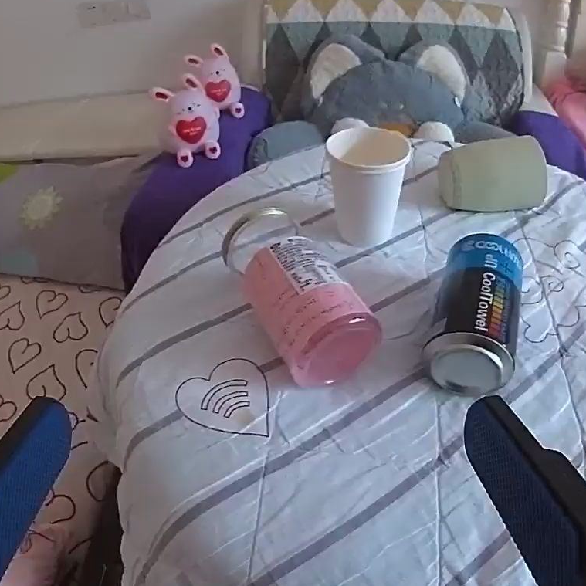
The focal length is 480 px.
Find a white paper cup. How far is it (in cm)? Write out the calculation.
Pixel: (358, 210)
Opposite edges: (365, 127), (382, 242)
Apparent span = √((382 − 365)² + (242 − 127)²) = 116 px
Physical span ≈ 10.6 cm
Depth = focal length × physical span ÷ apparent span = 480 × 10.6 ÷ 116 = 43.9 cm
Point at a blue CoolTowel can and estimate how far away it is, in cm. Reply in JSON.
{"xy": [469, 349], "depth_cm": 27.4}
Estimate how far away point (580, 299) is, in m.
0.355
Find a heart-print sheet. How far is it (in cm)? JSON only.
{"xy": [323, 533], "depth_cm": 24.0}
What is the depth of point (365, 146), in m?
0.417
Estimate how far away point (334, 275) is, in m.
0.321
